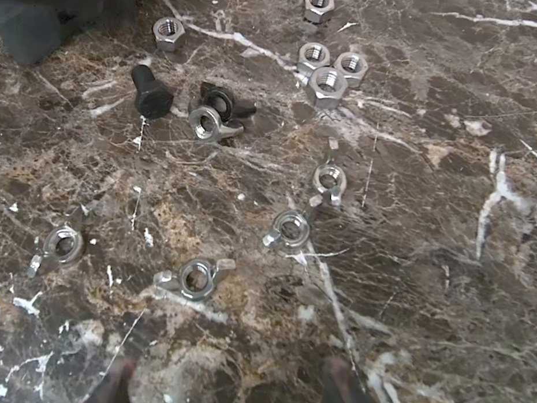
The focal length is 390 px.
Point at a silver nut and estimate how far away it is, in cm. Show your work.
Position in the image: (328, 86)
Edges: (316, 108), (336, 69)
Size in the image = sqrt((336 - 316)^2 + (108 - 69)^2) = 44 px
Real size: about 3.0 cm
Depth = focal length * real size / size in the image = 390 * 3.0 / 44 = 26.6 cm
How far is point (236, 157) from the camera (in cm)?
23.9
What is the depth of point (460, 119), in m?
0.253
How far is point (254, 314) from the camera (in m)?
0.197
